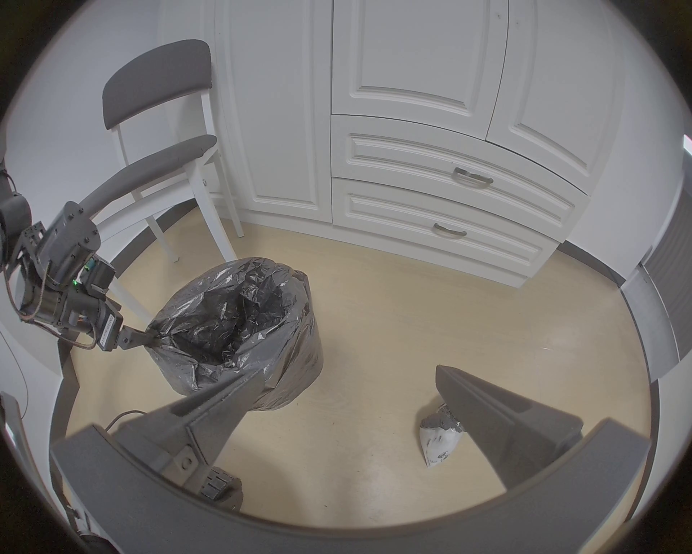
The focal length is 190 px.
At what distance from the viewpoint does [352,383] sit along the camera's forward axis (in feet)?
1.328

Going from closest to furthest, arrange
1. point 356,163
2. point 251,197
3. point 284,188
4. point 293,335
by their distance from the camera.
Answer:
point 293,335
point 356,163
point 284,188
point 251,197

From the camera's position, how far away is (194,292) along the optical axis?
257 mm

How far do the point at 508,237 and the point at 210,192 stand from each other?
4.041 ft

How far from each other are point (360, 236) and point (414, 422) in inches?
23.64

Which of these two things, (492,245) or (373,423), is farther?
(492,245)

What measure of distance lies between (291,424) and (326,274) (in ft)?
1.463

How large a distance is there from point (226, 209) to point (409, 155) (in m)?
0.851

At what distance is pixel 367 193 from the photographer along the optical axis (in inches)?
21.59

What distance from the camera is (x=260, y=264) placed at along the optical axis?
0.302m

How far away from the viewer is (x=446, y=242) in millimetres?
580

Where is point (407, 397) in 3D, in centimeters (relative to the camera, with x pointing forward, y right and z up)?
(38.2, 14.5, -28.0)

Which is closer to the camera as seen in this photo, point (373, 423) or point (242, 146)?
point (373, 423)

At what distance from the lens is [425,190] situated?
47.9cm

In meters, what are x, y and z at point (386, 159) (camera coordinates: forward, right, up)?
(0.453, 0.109, 0.320)

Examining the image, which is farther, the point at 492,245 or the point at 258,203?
the point at 258,203

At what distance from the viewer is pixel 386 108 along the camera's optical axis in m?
0.356

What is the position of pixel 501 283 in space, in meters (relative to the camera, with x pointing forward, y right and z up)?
(0.613, 0.618, -0.023)

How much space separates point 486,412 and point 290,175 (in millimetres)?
703

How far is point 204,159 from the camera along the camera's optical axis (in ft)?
1.007

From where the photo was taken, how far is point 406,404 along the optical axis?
37.0 centimetres

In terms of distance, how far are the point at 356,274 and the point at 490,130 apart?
568 mm

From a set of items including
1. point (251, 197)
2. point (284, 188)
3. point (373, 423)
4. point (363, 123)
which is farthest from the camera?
point (251, 197)
